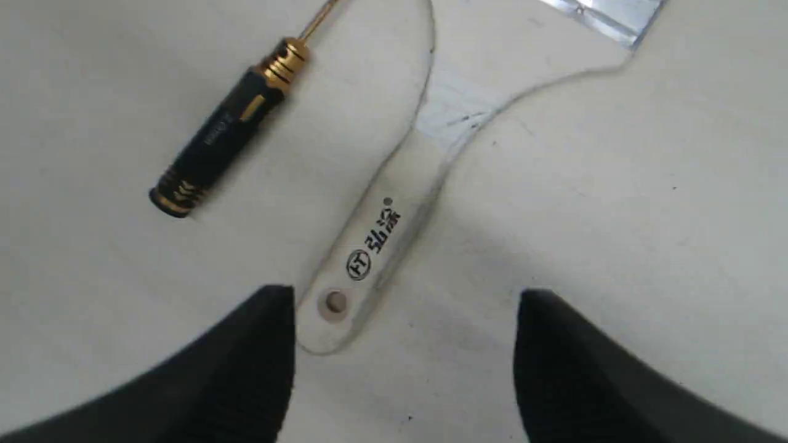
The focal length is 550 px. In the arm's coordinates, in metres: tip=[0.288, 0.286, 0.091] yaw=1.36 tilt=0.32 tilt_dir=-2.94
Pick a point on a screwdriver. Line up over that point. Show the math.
Screwdriver: pixel (215, 135)
Spot straight below the gripper: (435, 252)
Offset right in the picture ≈ -0.090 m
Offset up in the picture ≈ 0.046 m
Picture right, in the arm's axes = (cos(yaw), sin(yaw)) = (cos(1.36), sin(1.36)) = (0.209, 0.978)
Picture up, in the arm's axes = (-sin(yaw), cos(yaw)) = (-0.978, 0.209)
Move = offset right × picture right + offset up × picture up = -0.090 × (0.209, 0.978) + 0.046 × (-0.978, 0.209) = (-0.064, -0.078) m
Target = tip + move = (0.288, 0.286) + (-0.064, -0.078) = (0.224, 0.208) m
Length of the move = √((-0.064)² + (-0.078)²) = 0.101 m
Lined up to begin with (within 0.02 m)? 0.101 ≥ 0.02, so no
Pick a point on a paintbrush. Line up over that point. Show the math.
Paintbrush: pixel (375, 240)
Spot straight below the gripper: (435, 252)
Offset right in the picture ≈ -0.024 m
Offset up in the picture ≈ 0.005 m
Picture right, in the arm's axes = (cos(yaw), sin(yaw)) = (cos(1.36), sin(1.36)) = (0.209, 0.978)
Picture up, in the arm's axes = (-sin(yaw), cos(yaw)) = (-0.978, 0.209)
Move = offset right × picture right + offset up × picture up = -0.024 × (0.209, 0.978) + 0.005 × (-0.978, 0.209) = (-0.010, -0.022) m
Target = tip + move = (0.288, 0.286) + (-0.010, -0.022) = (0.278, 0.264) m
Length of the move = √((-0.010)² + (-0.022)²) = 0.024 m
Lined up to begin with (within 0.02 m)? 0.024 ≥ 0.02, so no
